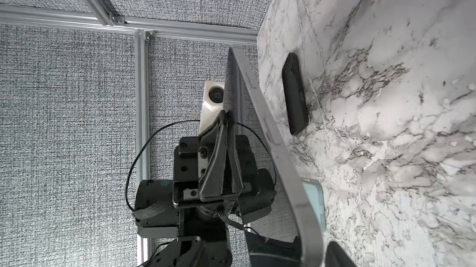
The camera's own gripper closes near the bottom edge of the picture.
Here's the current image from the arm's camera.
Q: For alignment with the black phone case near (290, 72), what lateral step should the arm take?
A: 5.4 centimetres to the right
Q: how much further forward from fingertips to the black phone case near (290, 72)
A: Roughly 37.5 centimetres
